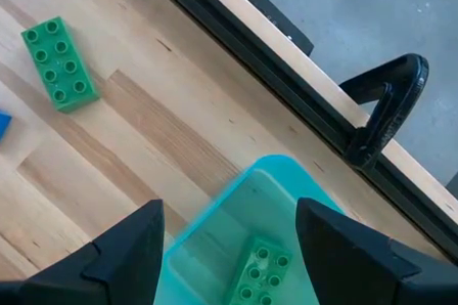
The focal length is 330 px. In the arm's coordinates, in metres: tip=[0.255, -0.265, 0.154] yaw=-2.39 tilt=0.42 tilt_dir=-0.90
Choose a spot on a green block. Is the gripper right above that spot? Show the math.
Green block: pixel (259, 284)
Going straight down, the gripper lands at: (207, 189)
Gap right in the image ≈ 0.039 m
Gap up in the image ≈ -0.072 m
Image right, in the arm's axes = (cos(yaw), sin(yaw)) = (cos(-2.39), sin(-2.39)) = (-0.731, -0.683)
Image up, in the arm's axes = (-sin(yaw), cos(yaw)) = (0.683, -0.731)
Move = gap right * image right + gap up * image up = 0.039 * (-0.731, -0.683) + (-0.072) * (0.683, -0.731) = (-0.078, 0.026) m
Goal = tip + move = (0.255, -0.265) + (-0.078, 0.026) = (0.177, -0.239) m
Distance to move = sqrt((-0.078)^2 + 0.026^2) = 0.082 m
Lined up (within 0.02 m)? 0.082 >= 0.02, so no
